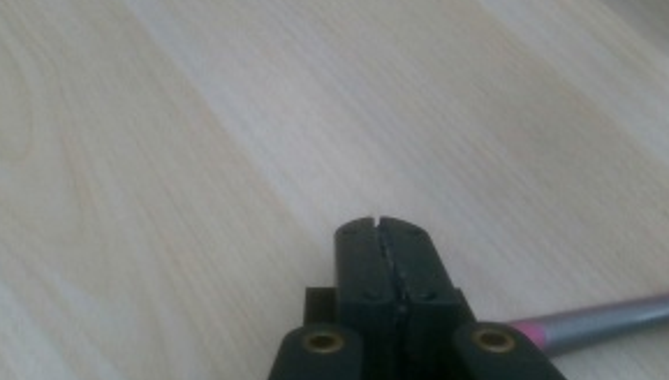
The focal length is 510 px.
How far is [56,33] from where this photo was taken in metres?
0.151

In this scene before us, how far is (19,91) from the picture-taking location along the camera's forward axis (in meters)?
0.143

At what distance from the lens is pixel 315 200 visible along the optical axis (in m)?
0.127

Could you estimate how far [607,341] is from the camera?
112 mm

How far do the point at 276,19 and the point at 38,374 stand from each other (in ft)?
0.368

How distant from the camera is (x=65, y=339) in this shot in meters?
0.115

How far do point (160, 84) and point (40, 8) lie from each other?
5.0cm

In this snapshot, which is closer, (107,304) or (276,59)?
(107,304)

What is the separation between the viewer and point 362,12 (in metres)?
0.151

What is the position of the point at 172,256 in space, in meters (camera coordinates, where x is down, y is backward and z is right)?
(0.016, -0.122, -0.040)

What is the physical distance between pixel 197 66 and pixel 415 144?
0.214 ft

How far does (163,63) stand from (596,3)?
127mm

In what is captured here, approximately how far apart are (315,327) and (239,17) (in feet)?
0.357

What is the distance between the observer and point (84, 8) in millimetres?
155

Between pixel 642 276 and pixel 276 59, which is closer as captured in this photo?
pixel 642 276

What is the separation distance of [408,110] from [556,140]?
0.039 metres

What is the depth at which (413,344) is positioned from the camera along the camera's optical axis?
75 mm

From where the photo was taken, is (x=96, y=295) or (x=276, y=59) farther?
(x=276, y=59)

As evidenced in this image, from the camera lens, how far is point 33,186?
13.1 centimetres

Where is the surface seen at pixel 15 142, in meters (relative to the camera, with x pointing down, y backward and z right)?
(-0.013, -0.136, -0.087)

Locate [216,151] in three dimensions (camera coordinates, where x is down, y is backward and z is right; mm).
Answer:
(-10, -134, -31)
